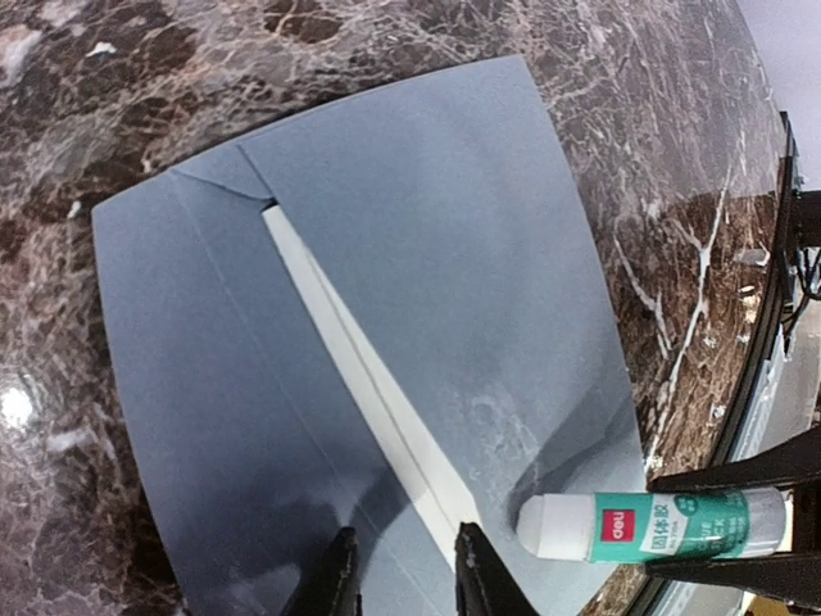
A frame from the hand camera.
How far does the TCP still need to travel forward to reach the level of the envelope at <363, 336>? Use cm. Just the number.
2.5
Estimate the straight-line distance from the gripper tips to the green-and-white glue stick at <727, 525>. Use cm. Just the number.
9.1
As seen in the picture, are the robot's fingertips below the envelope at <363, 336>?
yes
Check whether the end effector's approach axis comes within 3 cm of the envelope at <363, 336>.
no
